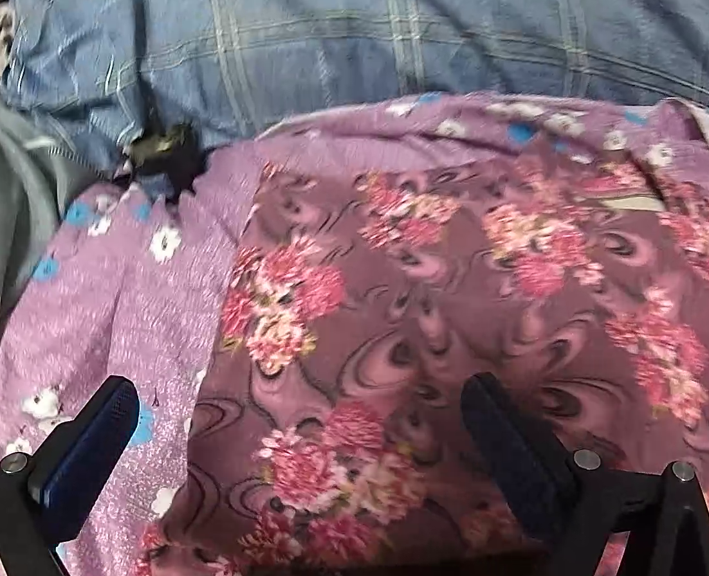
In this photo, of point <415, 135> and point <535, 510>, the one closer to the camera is point <535, 510>.
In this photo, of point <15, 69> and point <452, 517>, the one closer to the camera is point <452, 517>.
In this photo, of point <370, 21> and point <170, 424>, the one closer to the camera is point <170, 424>.
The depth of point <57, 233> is 24.6 centimetres.
